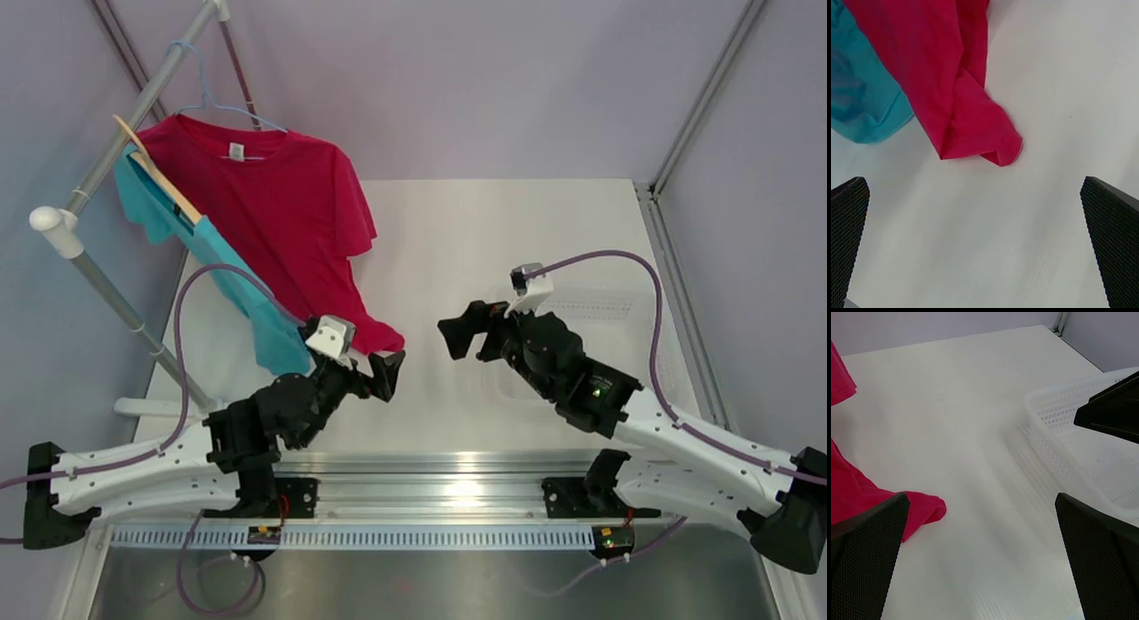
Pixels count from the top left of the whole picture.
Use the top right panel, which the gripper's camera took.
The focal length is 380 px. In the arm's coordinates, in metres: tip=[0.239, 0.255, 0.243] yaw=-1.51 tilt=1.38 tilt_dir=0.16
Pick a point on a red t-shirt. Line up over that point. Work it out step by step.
Red t-shirt: at (916, 19)
Going straight down, the gripper lands at: (1093, 268)
Offset right in the picture ≈ -0.167 m
Offset up in the picture ≈ 0.312 m
Picture right, in the arm's axes = (cos(yaw), sin(yaw)) = (cos(-1.51), sin(-1.51)) = (0.061, -0.998)
Picture up, in the arm's axes = (-sin(yaw), cos(yaw)) = (0.998, 0.061)
Move = offset right × picture right + offset up × picture up = -0.167 × (0.061, -0.998) + 0.312 × (0.998, 0.061) = (0.301, 0.186) m
Goal = tip + move = (0.239, 0.255) + (0.301, 0.186) = (0.540, 0.441) m
Length of the move = √(0.301² + 0.186²) = 0.354 m
Lined up before moving (within 0.02 m)? 0.354 ≥ 0.02, so no
